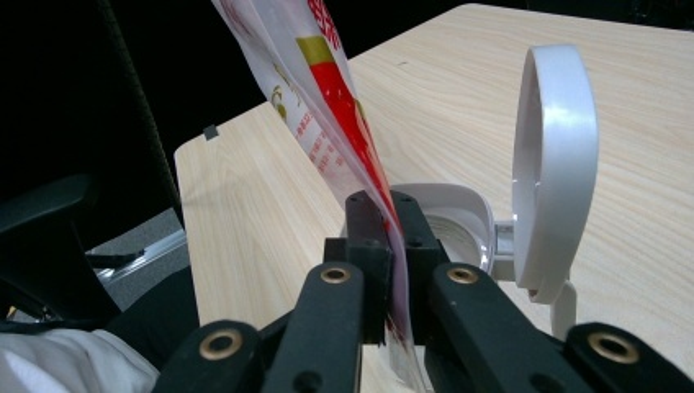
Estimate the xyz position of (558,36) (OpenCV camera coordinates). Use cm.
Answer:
(28.5, -21.4, 47.4)

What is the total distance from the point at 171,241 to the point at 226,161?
1063 millimetres

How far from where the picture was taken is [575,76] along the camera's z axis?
97 mm

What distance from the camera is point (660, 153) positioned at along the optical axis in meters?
0.29

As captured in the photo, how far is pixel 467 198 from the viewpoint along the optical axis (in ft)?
0.60

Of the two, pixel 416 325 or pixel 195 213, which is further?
pixel 195 213

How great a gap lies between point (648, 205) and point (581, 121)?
236mm

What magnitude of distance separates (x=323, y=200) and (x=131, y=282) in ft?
4.08

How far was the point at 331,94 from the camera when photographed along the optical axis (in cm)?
8.3

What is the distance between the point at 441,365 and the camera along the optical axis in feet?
0.23

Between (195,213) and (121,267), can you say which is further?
(121,267)

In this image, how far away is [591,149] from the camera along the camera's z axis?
0.09 metres

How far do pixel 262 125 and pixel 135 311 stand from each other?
11.97 inches

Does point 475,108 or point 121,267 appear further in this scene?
point 121,267

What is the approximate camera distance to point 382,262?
0.08 m

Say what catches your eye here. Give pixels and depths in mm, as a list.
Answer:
- white hinged lid (550, 164): 90 mm

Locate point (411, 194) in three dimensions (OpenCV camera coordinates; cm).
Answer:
(3.6, -0.1, 19.5)

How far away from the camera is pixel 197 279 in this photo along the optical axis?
1.126 feet
